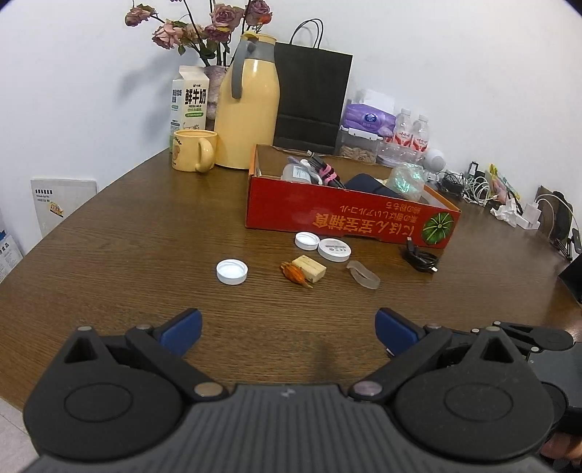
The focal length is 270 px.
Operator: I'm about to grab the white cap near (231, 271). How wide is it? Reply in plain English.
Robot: Roughly 3.0cm.
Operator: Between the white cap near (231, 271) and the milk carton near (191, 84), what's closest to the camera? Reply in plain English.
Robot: The white cap is the nearer one.
